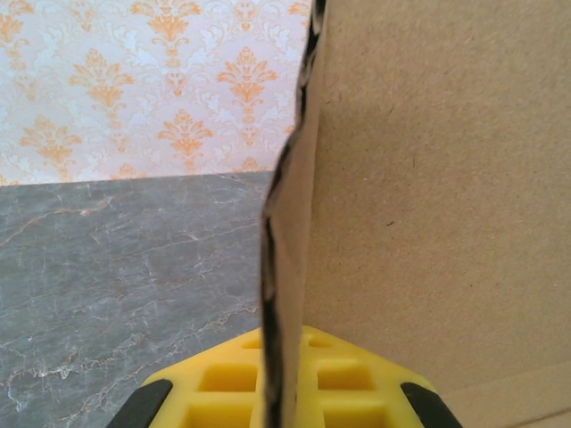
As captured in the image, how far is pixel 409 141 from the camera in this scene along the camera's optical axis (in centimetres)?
8.0

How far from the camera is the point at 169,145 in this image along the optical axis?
395 mm

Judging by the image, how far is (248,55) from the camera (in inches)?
13.69

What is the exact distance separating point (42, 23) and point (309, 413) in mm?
387

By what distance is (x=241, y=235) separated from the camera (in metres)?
0.320

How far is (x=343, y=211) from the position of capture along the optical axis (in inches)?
3.31

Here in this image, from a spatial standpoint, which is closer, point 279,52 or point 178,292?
point 178,292

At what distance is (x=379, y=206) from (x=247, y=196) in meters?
0.287

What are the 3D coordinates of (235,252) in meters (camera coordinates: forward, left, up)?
(0.304, 0.039, -0.033)

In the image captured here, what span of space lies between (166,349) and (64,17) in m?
0.296

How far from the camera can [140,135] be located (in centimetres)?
38.3

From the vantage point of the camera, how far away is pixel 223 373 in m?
0.071

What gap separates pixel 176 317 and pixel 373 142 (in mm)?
219

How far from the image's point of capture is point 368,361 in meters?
0.071

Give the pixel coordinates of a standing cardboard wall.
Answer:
[428, 196]

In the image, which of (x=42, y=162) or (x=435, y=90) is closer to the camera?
(x=435, y=90)

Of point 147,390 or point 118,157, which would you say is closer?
point 147,390

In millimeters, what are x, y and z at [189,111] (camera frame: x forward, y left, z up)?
(374, 98, 111)
